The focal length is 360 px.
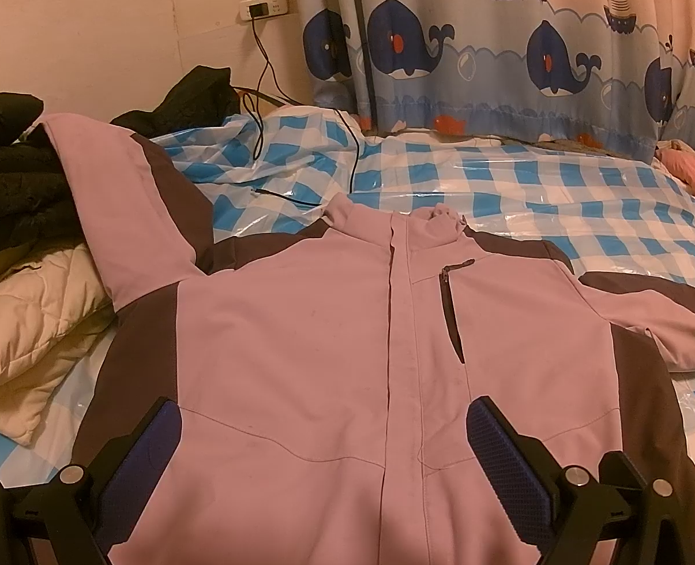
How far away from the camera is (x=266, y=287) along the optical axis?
0.346 metres

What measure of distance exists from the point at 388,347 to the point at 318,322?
6.8 centimetres

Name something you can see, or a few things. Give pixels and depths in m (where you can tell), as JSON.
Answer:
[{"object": "black cable", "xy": [357, 155]}, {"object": "large pink jacket", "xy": [300, 351], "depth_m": 0.294}, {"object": "blue-and-white checked plastic cover", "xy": [583, 201], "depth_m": 0.577}]

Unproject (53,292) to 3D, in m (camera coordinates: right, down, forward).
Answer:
(-0.276, 0.005, 0.249)

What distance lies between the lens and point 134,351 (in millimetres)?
259

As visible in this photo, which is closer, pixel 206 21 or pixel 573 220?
pixel 573 220

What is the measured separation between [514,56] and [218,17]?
0.893 m

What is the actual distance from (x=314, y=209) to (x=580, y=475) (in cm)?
55.6

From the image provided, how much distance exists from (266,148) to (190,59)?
27.56 inches

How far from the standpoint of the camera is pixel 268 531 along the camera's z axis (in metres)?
0.170

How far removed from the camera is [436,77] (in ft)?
2.711

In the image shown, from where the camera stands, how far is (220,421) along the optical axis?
23.5cm

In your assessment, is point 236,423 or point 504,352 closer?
point 236,423

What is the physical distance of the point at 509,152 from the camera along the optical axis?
68.1 centimetres

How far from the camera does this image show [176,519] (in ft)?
0.557

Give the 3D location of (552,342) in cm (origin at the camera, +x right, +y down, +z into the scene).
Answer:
(19.4, 5.4, 29.1)

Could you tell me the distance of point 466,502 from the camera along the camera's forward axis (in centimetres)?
18.2

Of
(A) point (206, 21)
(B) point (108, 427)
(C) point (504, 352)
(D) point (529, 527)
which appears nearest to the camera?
(D) point (529, 527)
